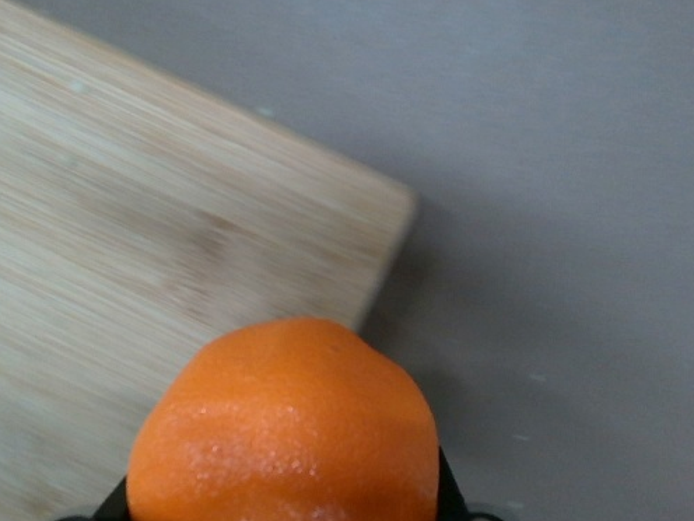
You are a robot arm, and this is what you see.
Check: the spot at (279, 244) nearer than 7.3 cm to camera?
no
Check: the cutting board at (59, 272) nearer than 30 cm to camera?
yes
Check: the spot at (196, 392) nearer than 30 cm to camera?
yes
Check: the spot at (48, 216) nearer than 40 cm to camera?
yes
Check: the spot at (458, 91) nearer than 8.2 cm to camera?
no
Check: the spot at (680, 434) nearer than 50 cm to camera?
yes
